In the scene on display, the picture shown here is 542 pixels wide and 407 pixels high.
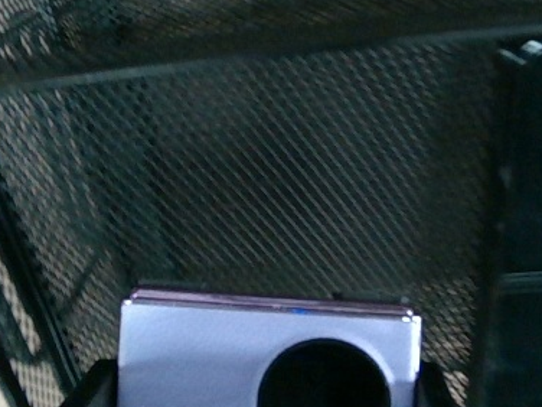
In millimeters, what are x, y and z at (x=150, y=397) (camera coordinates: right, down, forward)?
(-28, 45, 134)

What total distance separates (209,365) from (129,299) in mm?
25

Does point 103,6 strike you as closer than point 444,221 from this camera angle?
Yes

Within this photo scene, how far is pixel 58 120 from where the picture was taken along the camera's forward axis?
21.1 cm

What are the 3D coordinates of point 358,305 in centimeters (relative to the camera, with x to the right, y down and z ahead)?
(2.1, 2.4, 13.4)

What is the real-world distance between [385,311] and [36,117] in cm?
12.3

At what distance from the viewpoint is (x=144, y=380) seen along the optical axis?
13.4 cm

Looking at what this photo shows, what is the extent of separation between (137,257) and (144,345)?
5.77 inches

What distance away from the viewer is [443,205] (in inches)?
11.73

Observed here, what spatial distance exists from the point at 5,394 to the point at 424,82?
21.1cm

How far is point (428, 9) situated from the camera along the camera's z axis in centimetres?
24.7

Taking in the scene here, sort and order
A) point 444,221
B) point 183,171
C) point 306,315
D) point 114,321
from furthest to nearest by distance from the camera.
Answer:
point 444,221
point 183,171
point 114,321
point 306,315

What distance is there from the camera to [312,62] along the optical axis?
25.7 cm

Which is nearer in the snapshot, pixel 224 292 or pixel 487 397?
pixel 224 292

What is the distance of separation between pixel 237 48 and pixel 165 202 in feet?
0.601

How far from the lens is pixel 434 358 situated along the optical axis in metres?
0.331

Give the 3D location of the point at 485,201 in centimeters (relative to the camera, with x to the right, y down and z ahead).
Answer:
(11.7, -0.1, 29.7)

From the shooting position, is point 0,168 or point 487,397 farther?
point 487,397

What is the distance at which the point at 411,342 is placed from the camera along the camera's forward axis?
5.20 inches

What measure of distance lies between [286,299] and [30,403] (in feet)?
0.286

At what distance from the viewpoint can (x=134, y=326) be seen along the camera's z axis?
13.3 cm

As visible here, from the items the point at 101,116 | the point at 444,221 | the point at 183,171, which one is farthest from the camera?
the point at 444,221

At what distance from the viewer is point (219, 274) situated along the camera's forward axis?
31.5 cm
